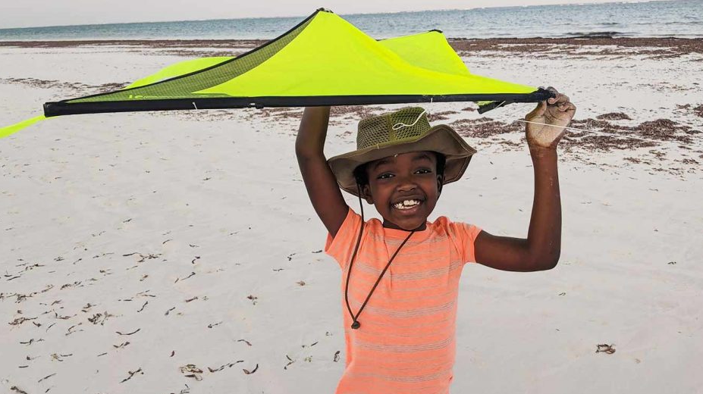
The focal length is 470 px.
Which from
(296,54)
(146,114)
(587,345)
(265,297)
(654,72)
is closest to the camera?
(296,54)

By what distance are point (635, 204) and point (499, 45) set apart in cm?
2278

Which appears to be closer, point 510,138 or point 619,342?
point 619,342

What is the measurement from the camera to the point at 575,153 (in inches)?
255

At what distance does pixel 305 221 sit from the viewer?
4.68 m

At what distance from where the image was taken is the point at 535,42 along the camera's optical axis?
26304mm

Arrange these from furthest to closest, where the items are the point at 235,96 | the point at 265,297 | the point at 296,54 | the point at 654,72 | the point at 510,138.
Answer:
the point at 654,72, the point at 510,138, the point at 265,297, the point at 296,54, the point at 235,96

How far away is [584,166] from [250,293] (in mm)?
4541

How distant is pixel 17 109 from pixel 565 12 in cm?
8608

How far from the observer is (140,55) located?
2816 centimetres

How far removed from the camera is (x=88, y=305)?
11.0ft

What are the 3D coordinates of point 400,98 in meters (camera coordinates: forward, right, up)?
(1.54, 0.16, 0.32)

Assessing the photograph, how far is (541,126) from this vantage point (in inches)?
58.4

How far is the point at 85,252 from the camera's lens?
13.5ft

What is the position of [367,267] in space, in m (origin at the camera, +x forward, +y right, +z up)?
(1.53, 0.05, -0.23)

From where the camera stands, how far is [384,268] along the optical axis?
1.51m

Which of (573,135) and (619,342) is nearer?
(619,342)

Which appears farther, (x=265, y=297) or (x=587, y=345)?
(x=265, y=297)

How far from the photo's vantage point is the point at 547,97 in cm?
149

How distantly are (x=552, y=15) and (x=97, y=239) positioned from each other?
76.3 meters

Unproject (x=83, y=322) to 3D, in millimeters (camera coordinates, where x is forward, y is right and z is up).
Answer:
(3167, -1815, -849)

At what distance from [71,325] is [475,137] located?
20.2 feet

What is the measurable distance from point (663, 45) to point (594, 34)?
11407 mm
